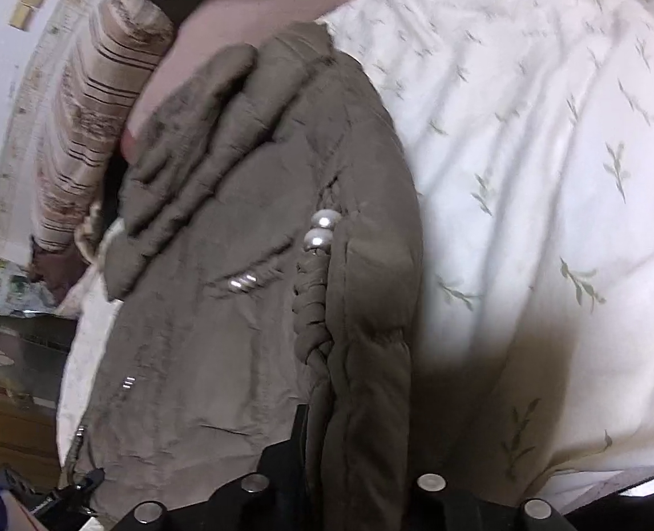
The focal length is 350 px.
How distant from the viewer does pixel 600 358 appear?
87 millimetres

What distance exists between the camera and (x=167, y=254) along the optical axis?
1.334 feet

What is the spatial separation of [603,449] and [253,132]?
348mm

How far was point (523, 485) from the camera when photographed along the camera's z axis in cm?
9.0

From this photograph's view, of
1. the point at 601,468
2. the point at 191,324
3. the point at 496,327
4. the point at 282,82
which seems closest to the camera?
the point at 601,468

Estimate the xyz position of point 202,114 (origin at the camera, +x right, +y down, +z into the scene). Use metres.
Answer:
(-0.134, -0.169, 0.340)

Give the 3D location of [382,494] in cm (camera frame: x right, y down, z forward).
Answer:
(1.3, 5.4, 6.9)

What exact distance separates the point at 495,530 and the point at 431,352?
0.093m

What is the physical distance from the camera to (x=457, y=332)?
14.1 cm

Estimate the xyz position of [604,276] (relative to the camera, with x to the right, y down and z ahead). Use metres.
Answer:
(0.091, -0.001, 0.089)

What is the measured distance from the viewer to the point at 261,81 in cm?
32.7

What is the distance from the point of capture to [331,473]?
77 millimetres

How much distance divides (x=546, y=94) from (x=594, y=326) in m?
0.140

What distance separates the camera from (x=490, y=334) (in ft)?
0.411

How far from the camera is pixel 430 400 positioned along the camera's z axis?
136 mm

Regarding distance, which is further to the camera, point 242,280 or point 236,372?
point 242,280

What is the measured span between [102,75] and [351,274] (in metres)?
0.773

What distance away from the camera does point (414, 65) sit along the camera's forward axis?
258 millimetres

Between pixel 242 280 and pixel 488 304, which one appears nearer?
pixel 488 304

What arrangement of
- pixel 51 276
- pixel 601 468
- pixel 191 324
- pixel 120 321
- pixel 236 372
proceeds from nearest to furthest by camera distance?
pixel 601 468
pixel 236 372
pixel 191 324
pixel 120 321
pixel 51 276

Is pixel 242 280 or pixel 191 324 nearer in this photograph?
pixel 242 280

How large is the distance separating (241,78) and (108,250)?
0.348 metres

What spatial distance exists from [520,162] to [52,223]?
3.591ft
